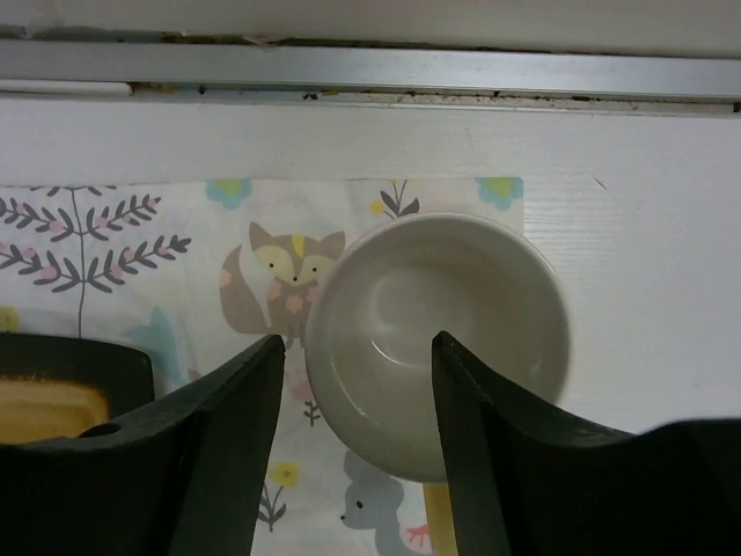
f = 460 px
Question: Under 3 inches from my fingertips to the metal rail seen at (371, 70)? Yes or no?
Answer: no

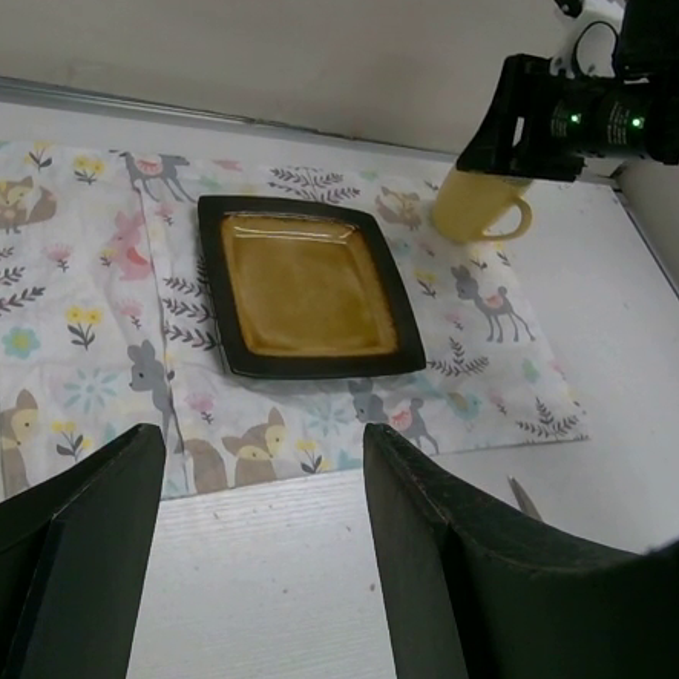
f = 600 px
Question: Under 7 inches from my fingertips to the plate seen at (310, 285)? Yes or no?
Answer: no

